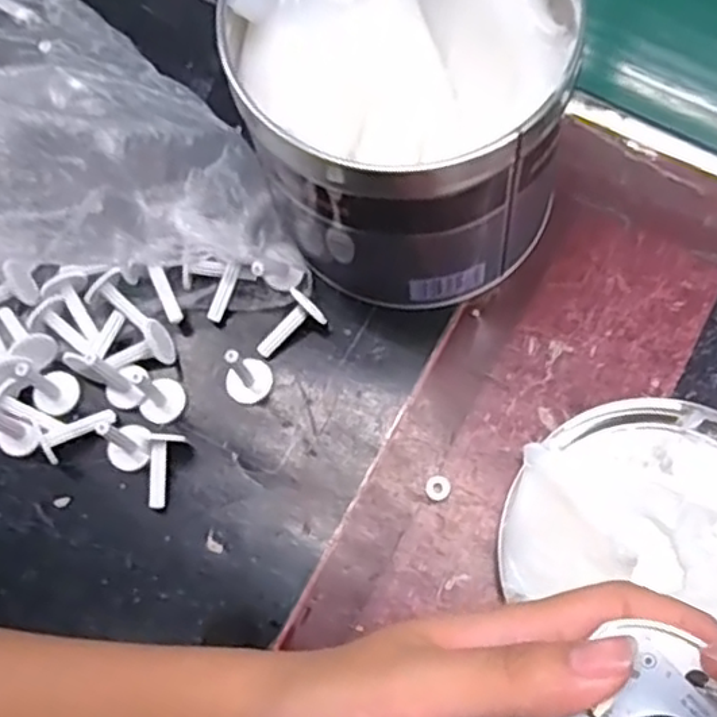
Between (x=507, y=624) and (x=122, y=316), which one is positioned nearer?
(x=507, y=624)

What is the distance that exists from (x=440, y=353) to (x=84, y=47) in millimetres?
216

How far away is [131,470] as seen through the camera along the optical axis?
345 mm

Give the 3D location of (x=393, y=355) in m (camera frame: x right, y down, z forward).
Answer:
(0.018, 0.002, 0.355)

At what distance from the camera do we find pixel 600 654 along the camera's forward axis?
0.599 ft

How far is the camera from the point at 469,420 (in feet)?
1.112

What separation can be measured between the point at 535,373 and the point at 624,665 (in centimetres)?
17.9

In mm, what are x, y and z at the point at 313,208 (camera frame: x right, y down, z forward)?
(-16, -62, 362)

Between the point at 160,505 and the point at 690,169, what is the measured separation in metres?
0.292

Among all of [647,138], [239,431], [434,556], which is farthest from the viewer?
[647,138]

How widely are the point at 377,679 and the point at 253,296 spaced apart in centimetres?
21.0

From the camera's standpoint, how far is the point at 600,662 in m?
0.181

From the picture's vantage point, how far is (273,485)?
0.339 m

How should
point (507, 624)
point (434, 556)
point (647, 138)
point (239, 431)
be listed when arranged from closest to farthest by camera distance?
point (507, 624), point (434, 556), point (239, 431), point (647, 138)

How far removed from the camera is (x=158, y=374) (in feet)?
1.196

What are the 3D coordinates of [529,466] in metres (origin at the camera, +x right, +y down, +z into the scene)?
(0.072, 0.046, 0.312)

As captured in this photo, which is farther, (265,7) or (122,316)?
(122,316)

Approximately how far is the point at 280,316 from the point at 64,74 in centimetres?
14.2

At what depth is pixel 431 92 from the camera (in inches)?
13.38

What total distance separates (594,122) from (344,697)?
0.996 feet

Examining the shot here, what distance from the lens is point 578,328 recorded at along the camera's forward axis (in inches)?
13.76

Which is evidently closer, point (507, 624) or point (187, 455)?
point (507, 624)

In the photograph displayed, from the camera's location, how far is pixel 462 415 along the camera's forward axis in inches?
13.39
